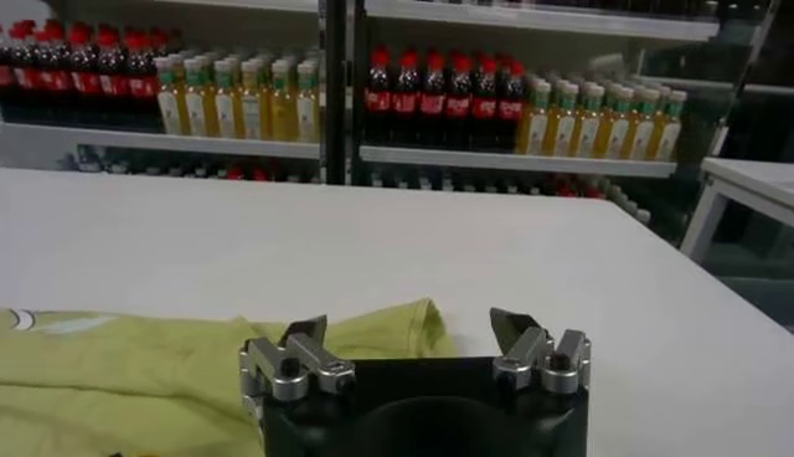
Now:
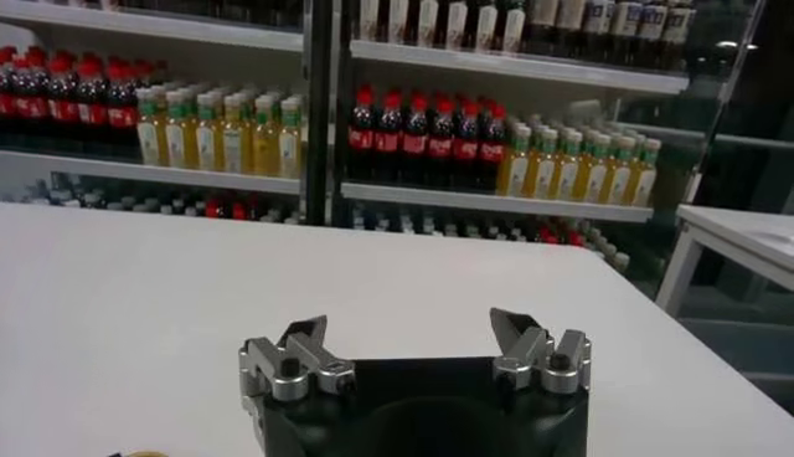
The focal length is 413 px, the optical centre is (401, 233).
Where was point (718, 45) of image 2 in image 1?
out of view
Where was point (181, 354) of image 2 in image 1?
[227, 301]
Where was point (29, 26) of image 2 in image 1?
[45, 0]
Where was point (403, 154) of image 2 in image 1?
[421, 115]
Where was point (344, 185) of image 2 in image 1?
[362, 148]
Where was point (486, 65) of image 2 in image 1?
[504, 18]
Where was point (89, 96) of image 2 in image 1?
[110, 67]
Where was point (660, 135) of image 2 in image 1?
[686, 87]
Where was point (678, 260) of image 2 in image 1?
[701, 214]
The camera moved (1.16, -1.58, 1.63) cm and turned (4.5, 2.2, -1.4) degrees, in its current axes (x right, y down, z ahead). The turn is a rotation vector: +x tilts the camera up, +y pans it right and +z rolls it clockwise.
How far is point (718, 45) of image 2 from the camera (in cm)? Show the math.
In image 1: out of view, so can't triangulate
Estimated depth ≈ 99.9 cm
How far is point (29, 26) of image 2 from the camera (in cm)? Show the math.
In image 1: (45, 0)
Lens distortion: small
With the camera's turn undone = (45, 0) rotated by (-4.5, -2.2, 1.4) degrees = (38, 26)
Shift in x = 38 - 29 = 9 px, too small to triangulate
Estimated depth ≈ 126.0 cm
